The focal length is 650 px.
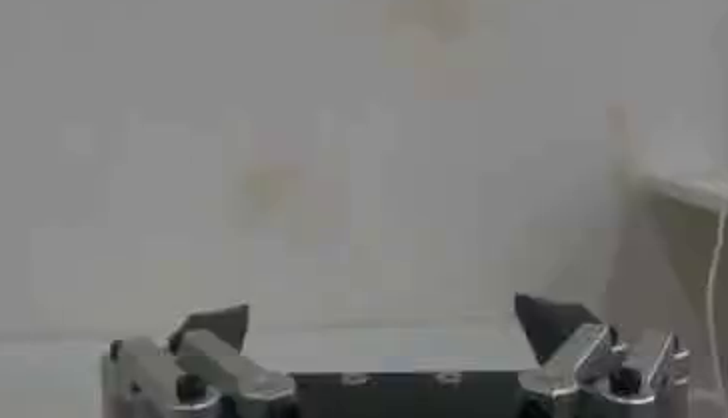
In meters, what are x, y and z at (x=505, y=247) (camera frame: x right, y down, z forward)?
(0.143, 0.038, 0.673)

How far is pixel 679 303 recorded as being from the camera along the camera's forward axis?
725 millimetres

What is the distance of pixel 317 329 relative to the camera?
0.649 m

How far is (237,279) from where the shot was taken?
63.2 centimetres

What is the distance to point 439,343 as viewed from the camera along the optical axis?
627mm

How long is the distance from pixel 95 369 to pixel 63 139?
20.2 centimetres

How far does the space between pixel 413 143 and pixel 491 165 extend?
0.084 m

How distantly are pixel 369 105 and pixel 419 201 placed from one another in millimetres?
107

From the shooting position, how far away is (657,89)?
663 mm

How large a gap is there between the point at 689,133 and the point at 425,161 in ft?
0.938

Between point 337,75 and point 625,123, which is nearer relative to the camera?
point 337,75

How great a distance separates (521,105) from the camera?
0.642 metres

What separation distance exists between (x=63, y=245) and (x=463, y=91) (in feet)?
1.318

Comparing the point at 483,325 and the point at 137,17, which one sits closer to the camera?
the point at 137,17

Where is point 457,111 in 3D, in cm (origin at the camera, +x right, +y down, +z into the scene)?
(9.0, -9.6, 63.3)

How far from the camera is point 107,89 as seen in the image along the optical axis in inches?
22.57

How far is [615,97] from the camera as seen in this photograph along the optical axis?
2.156 ft

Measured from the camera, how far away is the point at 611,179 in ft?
2.221

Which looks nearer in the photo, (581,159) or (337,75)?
(337,75)

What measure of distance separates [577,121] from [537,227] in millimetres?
115

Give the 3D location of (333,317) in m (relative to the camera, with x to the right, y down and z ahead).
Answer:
(-0.031, 0.105, 0.656)
